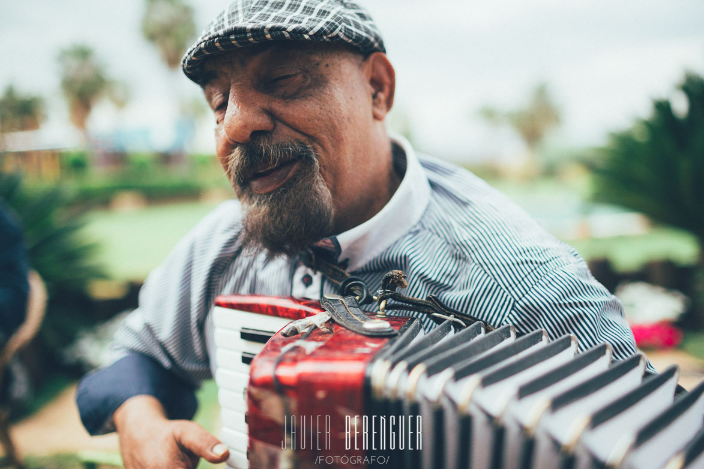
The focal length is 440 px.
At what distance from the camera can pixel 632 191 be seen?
4.59 metres

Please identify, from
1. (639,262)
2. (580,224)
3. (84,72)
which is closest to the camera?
(639,262)

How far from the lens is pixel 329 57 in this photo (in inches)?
48.8

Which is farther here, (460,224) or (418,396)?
(460,224)

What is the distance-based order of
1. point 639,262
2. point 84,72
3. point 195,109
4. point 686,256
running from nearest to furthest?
point 639,262 < point 686,256 < point 84,72 < point 195,109

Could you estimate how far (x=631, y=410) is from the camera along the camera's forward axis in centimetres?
73

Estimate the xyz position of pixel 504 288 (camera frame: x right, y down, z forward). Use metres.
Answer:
(0.40, 0.14, 1.15)

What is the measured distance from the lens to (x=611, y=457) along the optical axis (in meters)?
0.64

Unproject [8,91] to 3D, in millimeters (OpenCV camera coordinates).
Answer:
(-18526, -7711, 23656)

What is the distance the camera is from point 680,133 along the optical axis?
4258 millimetres

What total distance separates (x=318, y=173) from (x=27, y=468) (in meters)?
3.25

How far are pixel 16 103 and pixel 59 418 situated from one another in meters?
26.7

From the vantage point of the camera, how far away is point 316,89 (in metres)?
1.23

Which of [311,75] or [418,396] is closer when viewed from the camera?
[418,396]

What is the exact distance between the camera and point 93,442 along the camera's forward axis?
3.35 m

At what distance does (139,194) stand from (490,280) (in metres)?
23.6

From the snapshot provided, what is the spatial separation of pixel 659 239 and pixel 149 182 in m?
21.9

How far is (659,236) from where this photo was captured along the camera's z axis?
42.1 ft

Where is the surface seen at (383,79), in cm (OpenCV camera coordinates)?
(11, -52, 148)

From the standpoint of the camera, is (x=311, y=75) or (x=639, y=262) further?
(x=639, y=262)

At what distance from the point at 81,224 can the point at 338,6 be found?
14.0 ft

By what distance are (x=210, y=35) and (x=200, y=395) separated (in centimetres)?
354

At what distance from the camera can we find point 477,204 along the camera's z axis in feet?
4.49
